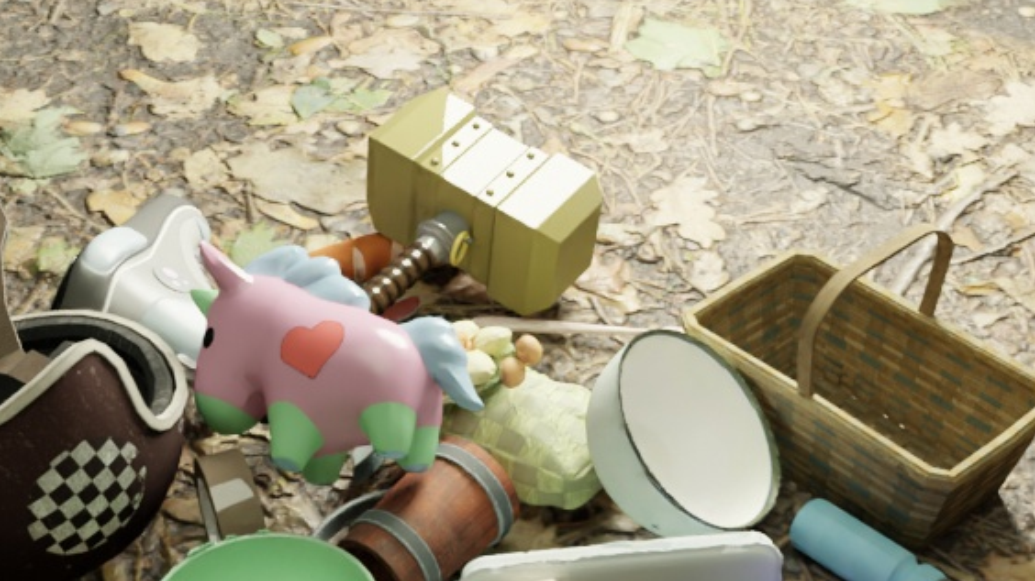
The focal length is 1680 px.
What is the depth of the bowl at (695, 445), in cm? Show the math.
Edge pixels: (676, 330), (676, 536)
Physical size parallel to the image plane ≈ 14.4 cm
Size in pixels = 536 − 330 = 206 px
Distance from the camera = focal length × physical size / size in pixels = 1680 × 14.4 / 206 = 117.4 cm
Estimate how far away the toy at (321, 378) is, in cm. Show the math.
Edge pixels: (198, 251), (482, 402)
Physical size parallel to the image plane ≈ 22.0 cm
Size in pixels = √((482 − 198)² + (402 − 251)²) = 322 px
Distance from the camera = focal length × physical size / size in pixels = 1680 × 22.0 / 322 = 114.8 cm
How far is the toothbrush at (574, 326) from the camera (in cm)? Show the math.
Edge pixels: (480, 315), (673, 328)
Physical size parallel to the image plane ≈ 15.8 cm
Size in pixels = √((673 − 480)² + (328 − 315)²) = 193 px
Distance from the camera = focal length × physical size / size in pixels = 1680 × 15.8 / 193 = 137.5 cm
